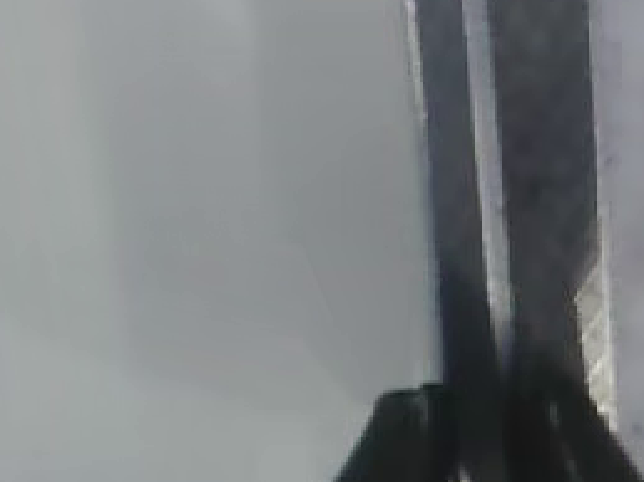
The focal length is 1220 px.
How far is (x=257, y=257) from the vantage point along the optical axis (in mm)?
128

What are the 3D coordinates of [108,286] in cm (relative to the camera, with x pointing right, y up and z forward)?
(-2.2, -0.5, 13.2)

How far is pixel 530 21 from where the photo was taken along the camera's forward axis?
0.110m

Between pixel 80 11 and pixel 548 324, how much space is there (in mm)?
55

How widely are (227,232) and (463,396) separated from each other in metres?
0.029

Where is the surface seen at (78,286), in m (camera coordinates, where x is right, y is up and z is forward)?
(-0.025, -0.005, 0.132)

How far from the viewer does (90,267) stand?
0.131 metres

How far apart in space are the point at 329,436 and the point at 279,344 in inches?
0.47

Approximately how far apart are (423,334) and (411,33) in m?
0.032

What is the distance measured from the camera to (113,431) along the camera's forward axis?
138mm

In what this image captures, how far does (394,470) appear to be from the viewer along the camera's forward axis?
0.330 ft

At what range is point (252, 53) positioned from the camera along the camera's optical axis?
0.118 m

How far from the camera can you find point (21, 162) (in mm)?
128

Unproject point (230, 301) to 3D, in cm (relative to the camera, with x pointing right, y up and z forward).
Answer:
(-0.9, -0.6, 13.0)

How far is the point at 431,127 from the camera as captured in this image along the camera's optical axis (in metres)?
0.115

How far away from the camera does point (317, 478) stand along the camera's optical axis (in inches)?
5.41

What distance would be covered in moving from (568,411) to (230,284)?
39 mm

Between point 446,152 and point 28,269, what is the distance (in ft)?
0.152
